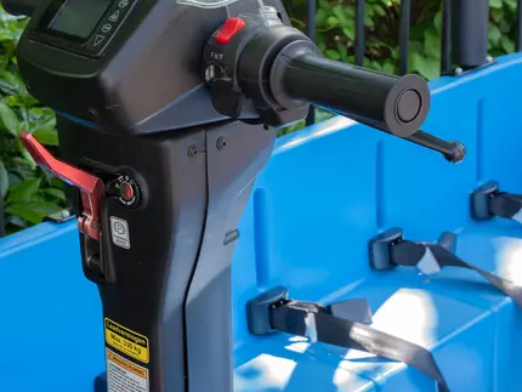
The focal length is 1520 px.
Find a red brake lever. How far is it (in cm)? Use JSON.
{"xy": [74, 180], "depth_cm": 129.6}
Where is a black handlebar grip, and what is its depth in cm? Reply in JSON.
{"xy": [358, 91], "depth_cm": 111.6}
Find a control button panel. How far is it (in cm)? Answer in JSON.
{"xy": [80, 12], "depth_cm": 127.3}
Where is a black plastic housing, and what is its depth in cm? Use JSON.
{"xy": [134, 43], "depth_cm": 120.1}
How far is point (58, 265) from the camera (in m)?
1.634
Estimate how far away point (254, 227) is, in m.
1.859
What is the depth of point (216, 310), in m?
1.362
